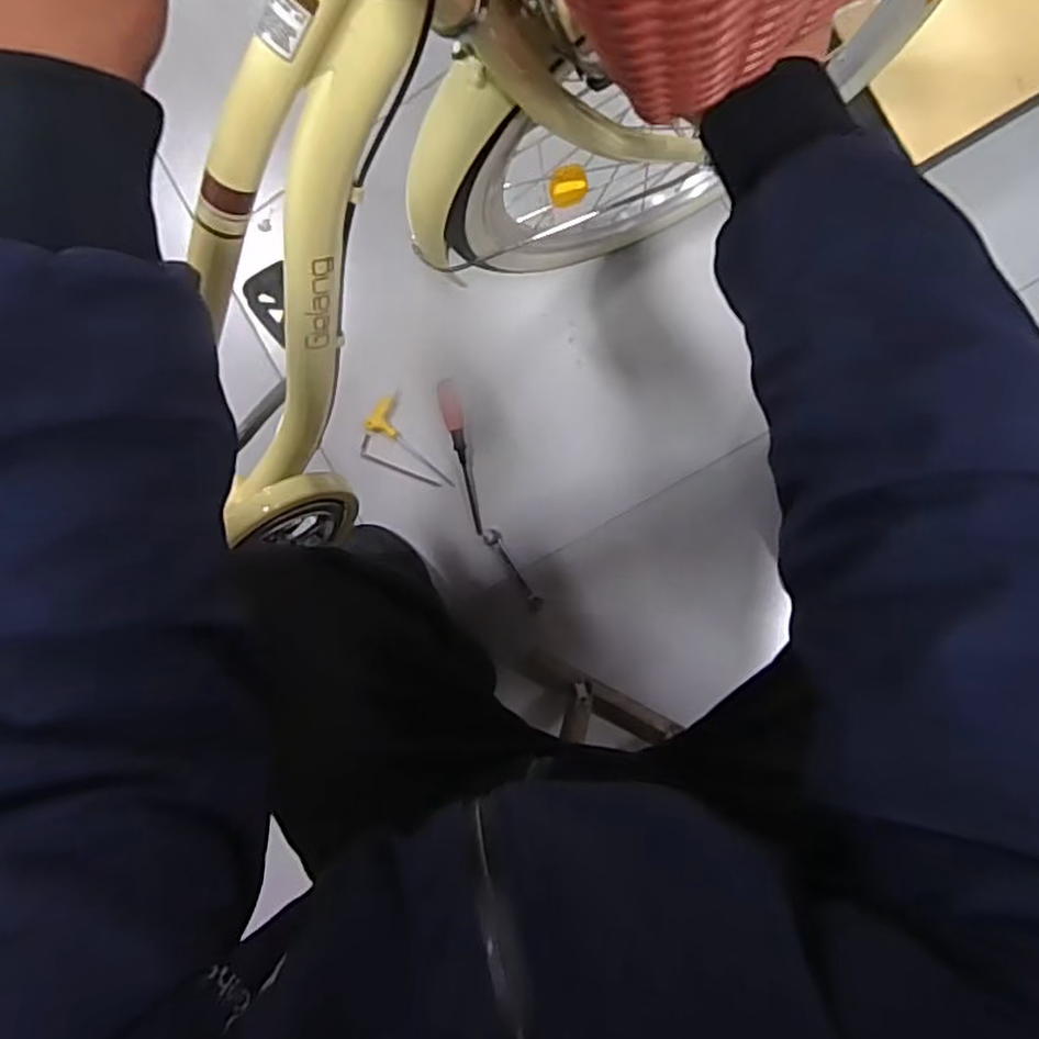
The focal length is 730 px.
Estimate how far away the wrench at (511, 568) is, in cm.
96.2
